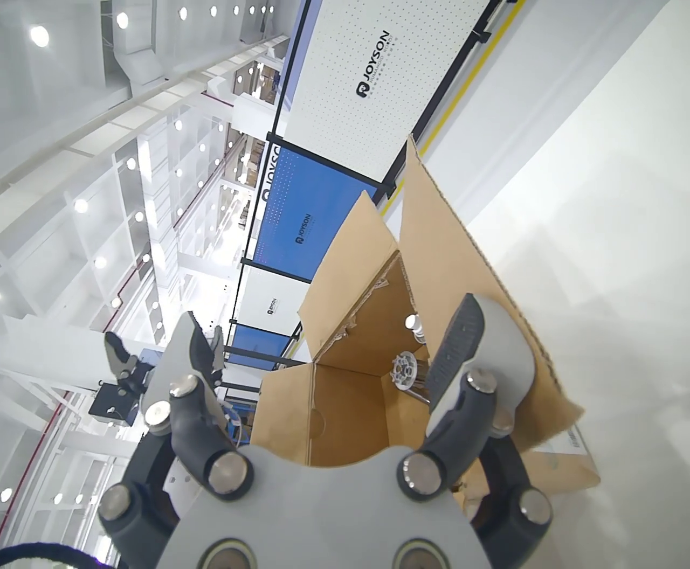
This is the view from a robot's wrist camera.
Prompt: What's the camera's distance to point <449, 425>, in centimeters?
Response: About 7cm

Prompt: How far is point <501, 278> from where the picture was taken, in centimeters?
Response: About 35cm

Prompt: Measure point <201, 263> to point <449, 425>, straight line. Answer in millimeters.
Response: About 6375mm

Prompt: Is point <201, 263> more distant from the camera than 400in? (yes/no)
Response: No

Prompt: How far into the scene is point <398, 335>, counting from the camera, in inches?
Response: About 17in

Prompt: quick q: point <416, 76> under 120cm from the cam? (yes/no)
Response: No

